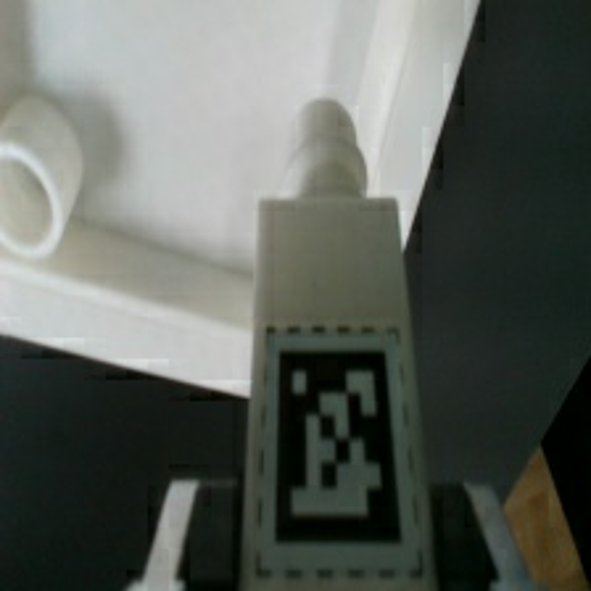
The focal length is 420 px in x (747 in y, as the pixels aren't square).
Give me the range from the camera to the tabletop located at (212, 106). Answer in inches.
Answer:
Roughly 7.2in from the viewpoint.
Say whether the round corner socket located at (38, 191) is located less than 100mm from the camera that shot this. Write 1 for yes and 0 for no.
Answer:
0
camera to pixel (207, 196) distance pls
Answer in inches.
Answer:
7.9in.
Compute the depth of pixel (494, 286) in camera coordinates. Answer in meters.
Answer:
Somewhere near 0.229m.
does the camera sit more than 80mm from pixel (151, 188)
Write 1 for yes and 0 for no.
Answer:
1
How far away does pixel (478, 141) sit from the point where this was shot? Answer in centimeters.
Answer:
That's 19.8cm.
